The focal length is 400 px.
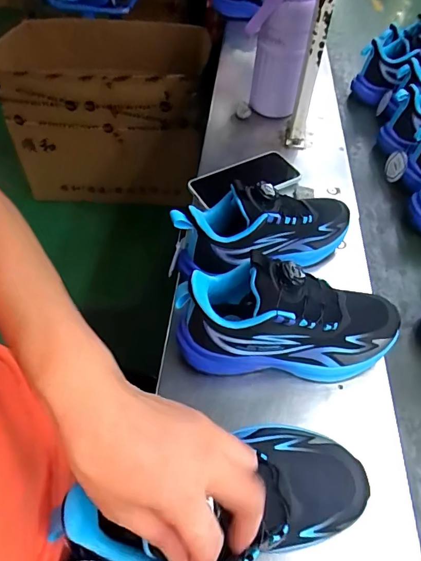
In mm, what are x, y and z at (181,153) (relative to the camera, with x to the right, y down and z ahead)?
(-100, -432, 1348)

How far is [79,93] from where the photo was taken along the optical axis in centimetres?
123.2

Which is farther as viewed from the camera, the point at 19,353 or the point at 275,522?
the point at 275,522

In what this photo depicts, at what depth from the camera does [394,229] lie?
1.977 feet

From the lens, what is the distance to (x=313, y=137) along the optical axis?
68.5 centimetres

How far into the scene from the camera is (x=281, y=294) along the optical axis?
0.356 m

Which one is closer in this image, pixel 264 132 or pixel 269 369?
pixel 269 369

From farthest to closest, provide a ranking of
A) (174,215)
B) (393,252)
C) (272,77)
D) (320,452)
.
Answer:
(272,77)
(393,252)
(174,215)
(320,452)

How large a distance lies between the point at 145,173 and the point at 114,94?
1.005 feet

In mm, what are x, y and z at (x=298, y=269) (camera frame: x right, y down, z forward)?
(79, -10, 366)

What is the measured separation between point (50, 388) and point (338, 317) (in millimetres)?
273

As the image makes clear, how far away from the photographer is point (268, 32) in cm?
61.2

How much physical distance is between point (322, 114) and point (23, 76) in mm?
988

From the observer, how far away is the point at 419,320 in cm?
50.1

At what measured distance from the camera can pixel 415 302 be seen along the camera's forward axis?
517mm

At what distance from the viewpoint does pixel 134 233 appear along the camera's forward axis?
1.741 metres

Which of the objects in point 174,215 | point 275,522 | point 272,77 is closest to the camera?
point 275,522

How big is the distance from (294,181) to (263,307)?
1.003ft

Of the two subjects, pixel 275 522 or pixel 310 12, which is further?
pixel 310 12

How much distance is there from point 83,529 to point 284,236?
33.0cm

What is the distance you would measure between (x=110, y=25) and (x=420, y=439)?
6.033 feet

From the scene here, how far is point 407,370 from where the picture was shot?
18.26 inches

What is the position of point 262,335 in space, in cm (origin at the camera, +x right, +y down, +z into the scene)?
(4.7, 4.9, 37.0)
